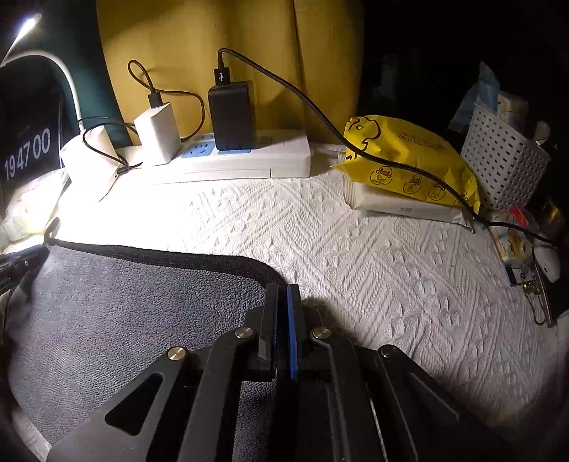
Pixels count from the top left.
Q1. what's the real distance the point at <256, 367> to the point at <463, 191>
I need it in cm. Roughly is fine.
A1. roughly 20cm

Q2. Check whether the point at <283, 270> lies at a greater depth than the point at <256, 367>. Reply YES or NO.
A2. YES

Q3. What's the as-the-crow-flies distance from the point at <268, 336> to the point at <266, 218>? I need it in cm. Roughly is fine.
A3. roughly 12cm

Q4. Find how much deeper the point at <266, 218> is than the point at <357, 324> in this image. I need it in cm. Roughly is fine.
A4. roughly 6cm

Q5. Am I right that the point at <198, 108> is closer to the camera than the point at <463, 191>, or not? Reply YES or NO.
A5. NO

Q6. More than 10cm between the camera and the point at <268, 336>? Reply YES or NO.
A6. NO

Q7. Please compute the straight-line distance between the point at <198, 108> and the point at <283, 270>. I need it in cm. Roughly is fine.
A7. roughly 23cm

